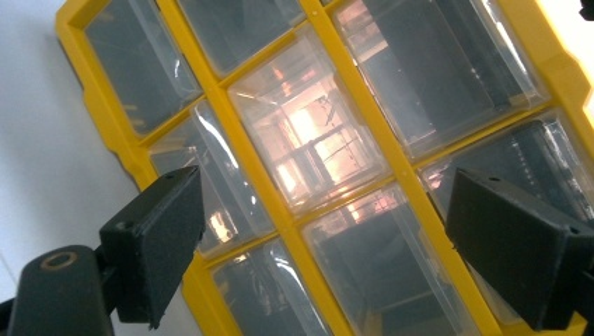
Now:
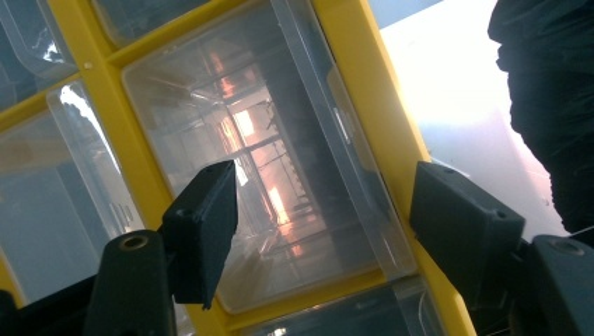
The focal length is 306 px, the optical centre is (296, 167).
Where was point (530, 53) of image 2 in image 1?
out of view
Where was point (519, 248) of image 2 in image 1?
on the gripper
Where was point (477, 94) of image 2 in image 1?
hidden
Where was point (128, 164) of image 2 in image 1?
[342, 70]
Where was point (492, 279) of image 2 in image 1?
on the gripper
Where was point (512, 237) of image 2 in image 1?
on the gripper
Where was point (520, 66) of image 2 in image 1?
out of view
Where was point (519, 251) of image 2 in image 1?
on the gripper
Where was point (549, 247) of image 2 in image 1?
on the gripper
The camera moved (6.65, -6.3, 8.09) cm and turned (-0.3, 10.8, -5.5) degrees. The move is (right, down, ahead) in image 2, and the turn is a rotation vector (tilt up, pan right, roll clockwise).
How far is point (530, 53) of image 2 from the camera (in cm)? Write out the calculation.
In image 1: out of view, so can't triangulate
Depth by eye ~ 122.8 cm
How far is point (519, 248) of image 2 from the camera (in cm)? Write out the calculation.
In image 1: it moves with the camera, so can't triangulate
Depth by eye ~ 6.7 cm
